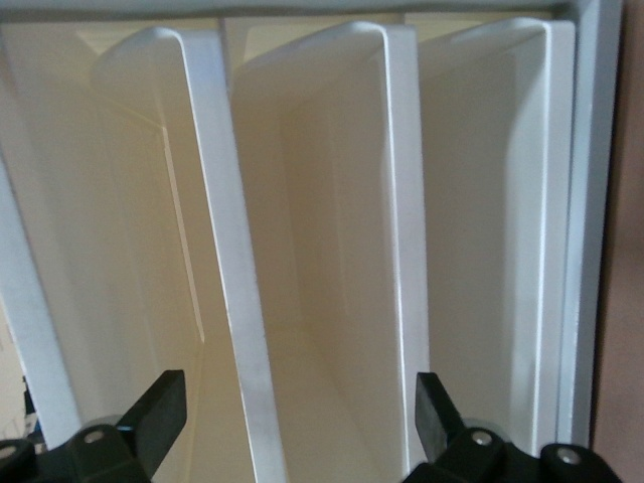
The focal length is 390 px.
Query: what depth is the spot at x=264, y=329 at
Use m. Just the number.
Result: 0.140
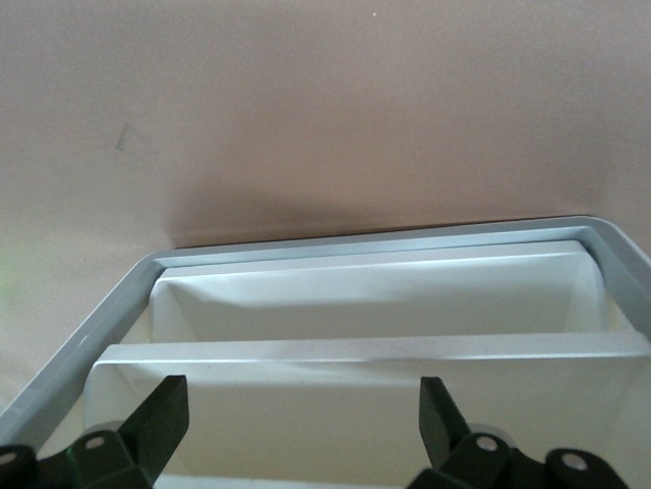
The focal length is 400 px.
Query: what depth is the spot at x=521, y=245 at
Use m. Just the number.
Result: 0.217
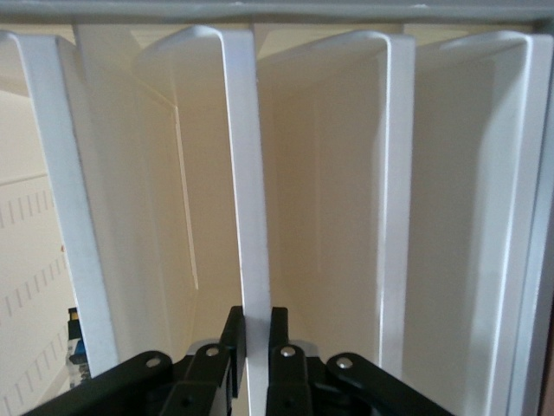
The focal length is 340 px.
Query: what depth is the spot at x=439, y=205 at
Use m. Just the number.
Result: 0.225
